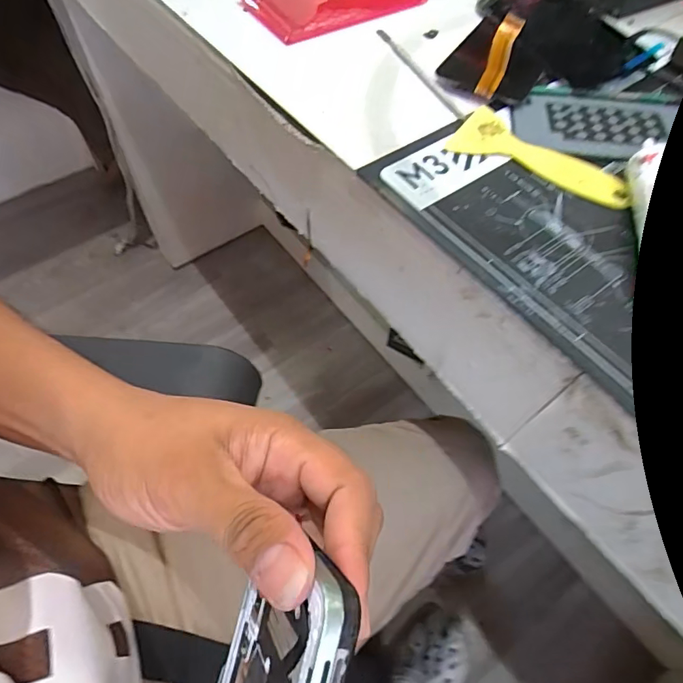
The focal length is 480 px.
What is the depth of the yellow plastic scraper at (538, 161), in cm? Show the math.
Opposite edges: (447, 140), (630, 205)
Real span parallel to the image plane ≈ 13.2 cm
Span in the image = √((630 - 447)² + (205 - 140)²) = 194 px
Depth = focal length × real span / span in the image = 480 × 13.2 / 194 = 32.7 cm
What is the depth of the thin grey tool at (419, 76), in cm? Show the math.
Opposite edges: (378, 29), (463, 119)
Real span parallel to the image plane ≈ 10.0 cm
Span in the image = √((463 - 378)² + (119 - 29)²) = 124 px
Depth = focal length × real span / span in the image = 480 × 10.0 / 124 = 38.7 cm
